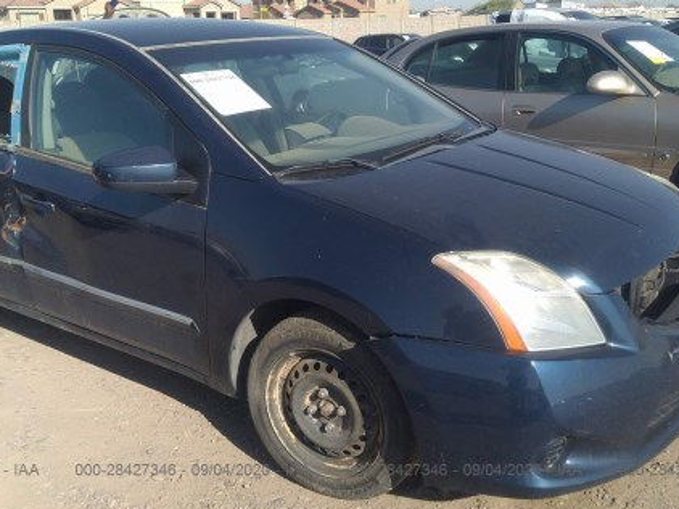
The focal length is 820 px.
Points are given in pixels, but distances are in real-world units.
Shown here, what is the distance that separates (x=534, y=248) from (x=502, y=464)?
2.20 feet

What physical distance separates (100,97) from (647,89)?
3887 millimetres

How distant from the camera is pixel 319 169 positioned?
3028 millimetres

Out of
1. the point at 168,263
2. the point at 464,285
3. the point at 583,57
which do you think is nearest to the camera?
the point at 464,285

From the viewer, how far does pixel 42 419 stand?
354 centimetres

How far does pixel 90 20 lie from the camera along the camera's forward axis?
4.15 meters

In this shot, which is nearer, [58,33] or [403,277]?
[403,277]

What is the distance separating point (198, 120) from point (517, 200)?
121 centimetres

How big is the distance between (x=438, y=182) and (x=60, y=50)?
6.00ft

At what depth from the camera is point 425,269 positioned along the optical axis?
2.50 metres

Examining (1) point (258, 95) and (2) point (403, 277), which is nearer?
(2) point (403, 277)

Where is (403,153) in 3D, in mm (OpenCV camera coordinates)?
(256, -405, 3301)

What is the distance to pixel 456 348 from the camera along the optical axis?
242 cm

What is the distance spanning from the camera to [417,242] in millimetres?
2553

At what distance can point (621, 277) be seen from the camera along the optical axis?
2.58 metres

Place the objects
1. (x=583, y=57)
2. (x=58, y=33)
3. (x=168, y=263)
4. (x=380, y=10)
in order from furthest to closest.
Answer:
(x=380, y=10) > (x=583, y=57) > (x=58, y=33) > (x=168, y=263)

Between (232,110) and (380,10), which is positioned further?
(380,10)

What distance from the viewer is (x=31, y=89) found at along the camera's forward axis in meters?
3.69

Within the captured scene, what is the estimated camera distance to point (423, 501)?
2.89m

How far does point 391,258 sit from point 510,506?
3.35 ft

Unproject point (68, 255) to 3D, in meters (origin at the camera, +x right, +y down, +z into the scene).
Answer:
(-1.15, 0.00, 3.46)

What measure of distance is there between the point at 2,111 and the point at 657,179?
299 centimetres

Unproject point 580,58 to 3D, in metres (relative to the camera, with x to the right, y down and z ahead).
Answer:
(1.77, -1.44, 6.05)
